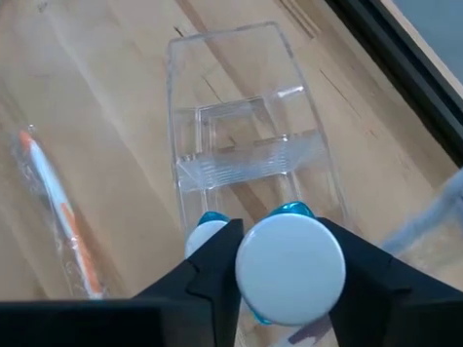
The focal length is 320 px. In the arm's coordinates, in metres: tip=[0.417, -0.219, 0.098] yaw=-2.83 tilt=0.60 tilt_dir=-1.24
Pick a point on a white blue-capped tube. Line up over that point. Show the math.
White blue-capped tube: at (289, 263)
Spot straight below the gripper: (283, 228)
Error right in the image ≈ -0.001 m
Error up in the image ≈ -0.010 m
Image right, in the arm's axes = (cos(yaw), sin(yaw)) = (cos(-2.83), sin(-2.83)) = (-0.952, -0.307)
Image up, in the arm's axes = (-sin(yaw), cos(yaw)) = (0.307, -0.952)
Move = error right × image right + error up × image up = -0.001 × (-0.952, -0.307) + (-0.010) × (0.307, -0.952) = (-0.002, 0.010) m
Target = tip + move = (0.417, -0.219) + (-0.002, 0.010) = (0.415, -0.209) m
Distance to move = √((-0.002)² + 0.010²) = 0.010 m
Lined up before moving (within 0.02 m)? 0.010 < 0.02, so yes
